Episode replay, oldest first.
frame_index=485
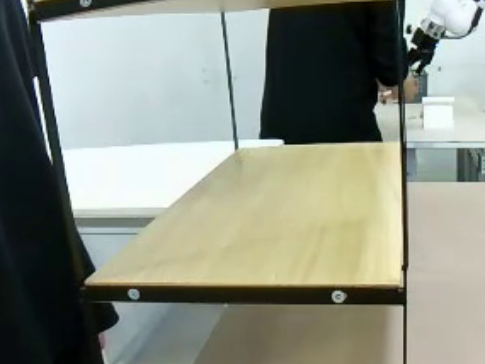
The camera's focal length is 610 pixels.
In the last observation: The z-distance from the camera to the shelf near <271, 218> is 18.6 inches.
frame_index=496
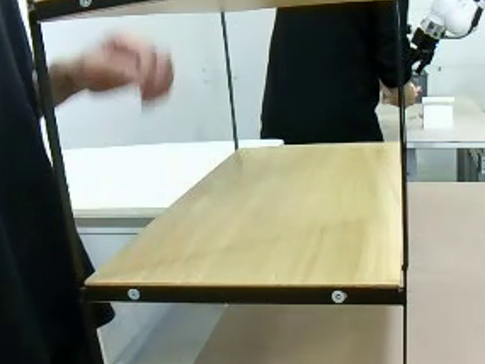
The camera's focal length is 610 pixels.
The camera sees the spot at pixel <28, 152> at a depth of 24.8 inches.
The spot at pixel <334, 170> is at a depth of 23.6 inches.
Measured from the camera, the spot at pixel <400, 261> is 14.4 inches away.
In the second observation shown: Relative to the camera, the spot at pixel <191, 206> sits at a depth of 20.4 inches.
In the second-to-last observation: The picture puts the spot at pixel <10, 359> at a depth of 21.6 inches.
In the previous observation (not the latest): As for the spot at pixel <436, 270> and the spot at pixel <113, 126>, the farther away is the spot at pixel <113, 126>.
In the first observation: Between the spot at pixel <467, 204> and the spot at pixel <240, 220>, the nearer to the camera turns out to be the spot at pixel <240, 220>.
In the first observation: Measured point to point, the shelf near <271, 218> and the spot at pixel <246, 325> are 8.5 inches apart.
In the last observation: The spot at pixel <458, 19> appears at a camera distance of 71.4 inches.
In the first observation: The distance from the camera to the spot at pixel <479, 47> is 127.8 inches.
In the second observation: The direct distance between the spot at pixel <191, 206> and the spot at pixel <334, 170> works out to 6.3 inches.
